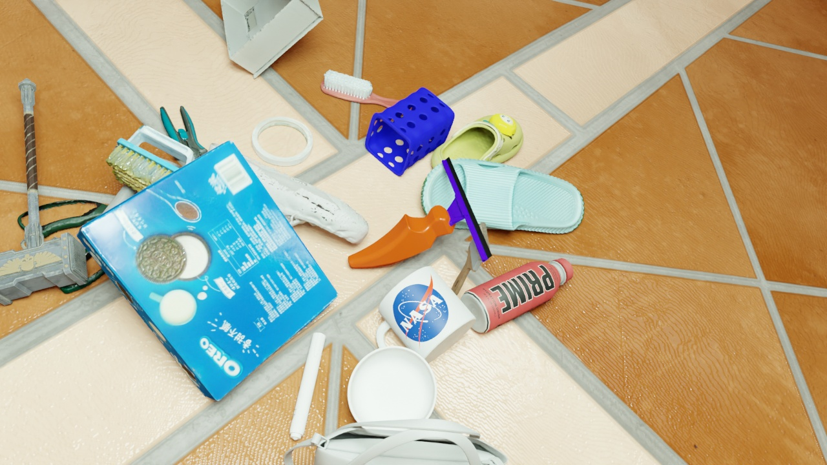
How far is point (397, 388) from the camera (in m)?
0.68
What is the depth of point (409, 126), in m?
0.91
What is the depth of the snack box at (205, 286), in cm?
69.4
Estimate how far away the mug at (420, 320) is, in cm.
76.4
